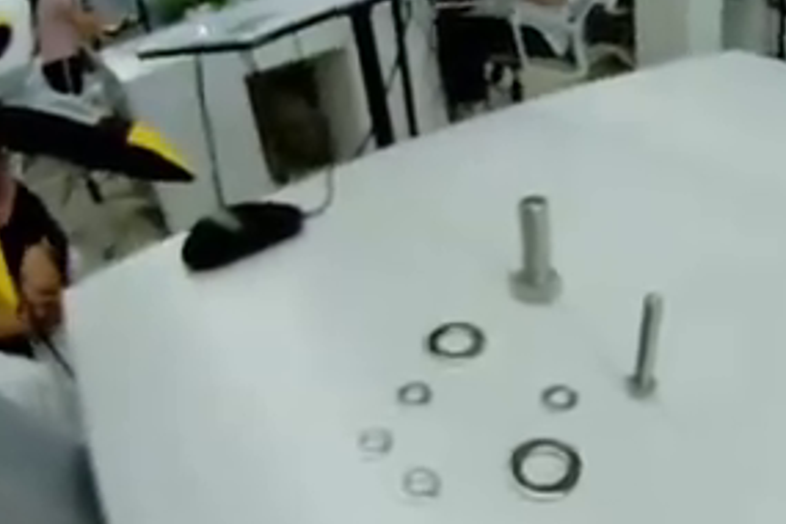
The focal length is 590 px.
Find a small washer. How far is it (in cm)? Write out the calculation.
Position in the image: (536, 450)
Edges: (511, 468), (580, 468)
Apparent size = 580 - 511 = 69 px
Real size: about 3.3 cm
Distance from the camera = focal length * real size / apparent size = 590 * 3.3 / 69 = 28.2 cm
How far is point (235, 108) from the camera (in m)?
1.839
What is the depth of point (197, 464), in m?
0.298
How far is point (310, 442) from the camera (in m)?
0.300
